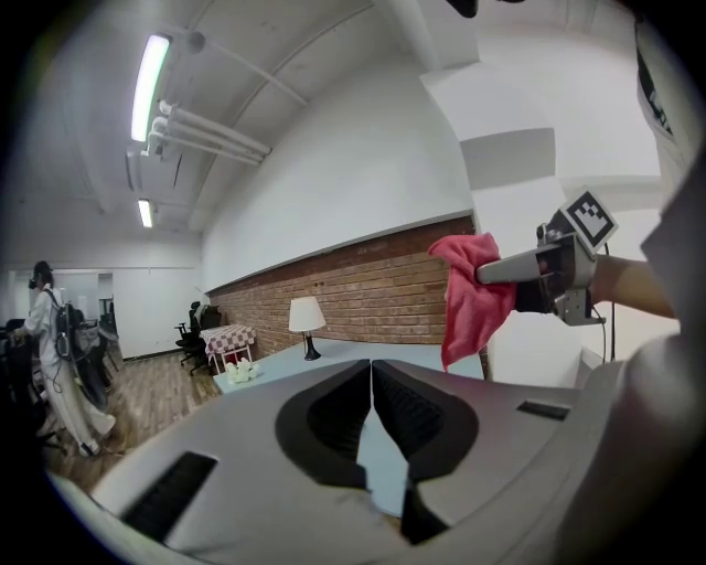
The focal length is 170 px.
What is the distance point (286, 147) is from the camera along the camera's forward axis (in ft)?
4.167

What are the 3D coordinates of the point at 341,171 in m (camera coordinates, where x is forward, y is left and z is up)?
(0.950, 0.128, 0.687)

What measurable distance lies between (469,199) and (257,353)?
258.1cm

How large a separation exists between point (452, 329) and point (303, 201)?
49.17 inches

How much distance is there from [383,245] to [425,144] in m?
0.610

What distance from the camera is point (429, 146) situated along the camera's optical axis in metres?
0.679

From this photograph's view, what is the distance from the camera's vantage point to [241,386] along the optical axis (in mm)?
573

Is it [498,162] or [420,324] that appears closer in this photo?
[498,162]

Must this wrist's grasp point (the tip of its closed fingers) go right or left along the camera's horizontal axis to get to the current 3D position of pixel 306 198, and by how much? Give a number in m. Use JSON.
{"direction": "left", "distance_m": 0.413}

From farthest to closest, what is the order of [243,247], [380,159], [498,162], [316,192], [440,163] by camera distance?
[243,247] → [316,192] → [380,159] → [440,163] → [498,162]

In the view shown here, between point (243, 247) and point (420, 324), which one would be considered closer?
point (420, 324)

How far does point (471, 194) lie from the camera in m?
0.567

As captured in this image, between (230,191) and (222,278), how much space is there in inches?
54.01

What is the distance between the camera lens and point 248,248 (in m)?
1.595

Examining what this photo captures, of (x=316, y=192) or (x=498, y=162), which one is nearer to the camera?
(x=498, y=162)

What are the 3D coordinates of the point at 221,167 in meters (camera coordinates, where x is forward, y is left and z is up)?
(1.622, 1.933, 1.544)

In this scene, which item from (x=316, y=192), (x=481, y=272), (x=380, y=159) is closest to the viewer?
(x=481, y=272)

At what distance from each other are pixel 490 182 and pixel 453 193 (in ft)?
0.556

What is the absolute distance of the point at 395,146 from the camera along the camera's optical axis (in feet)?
2.518

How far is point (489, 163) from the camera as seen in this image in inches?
18.00

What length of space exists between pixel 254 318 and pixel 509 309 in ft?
7.597

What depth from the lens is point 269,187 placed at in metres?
1.386

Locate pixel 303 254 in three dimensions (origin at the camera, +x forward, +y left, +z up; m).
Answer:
(1.135, 0.407, 0.175)

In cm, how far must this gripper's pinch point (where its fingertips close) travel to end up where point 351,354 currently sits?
86.4

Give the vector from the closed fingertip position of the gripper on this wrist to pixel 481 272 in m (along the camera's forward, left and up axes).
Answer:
(0.074, -0.144, 0.062)

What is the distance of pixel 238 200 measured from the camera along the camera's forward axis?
1.794 meters

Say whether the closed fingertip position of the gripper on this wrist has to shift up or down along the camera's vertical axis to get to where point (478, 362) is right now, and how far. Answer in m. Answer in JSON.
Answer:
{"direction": "down", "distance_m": 0.296}
